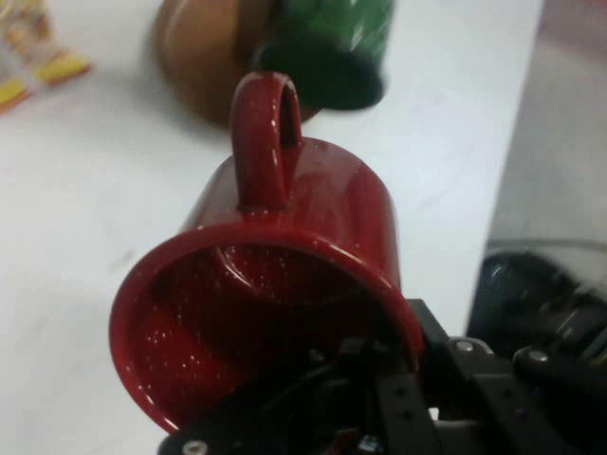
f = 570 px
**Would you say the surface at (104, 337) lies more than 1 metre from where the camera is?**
No

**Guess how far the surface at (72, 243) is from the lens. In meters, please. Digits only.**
0.429

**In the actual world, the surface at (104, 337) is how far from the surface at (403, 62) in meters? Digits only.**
0.327

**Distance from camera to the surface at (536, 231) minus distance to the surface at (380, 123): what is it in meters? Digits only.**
0.609

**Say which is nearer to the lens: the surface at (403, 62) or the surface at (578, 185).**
surface at (403, 62)

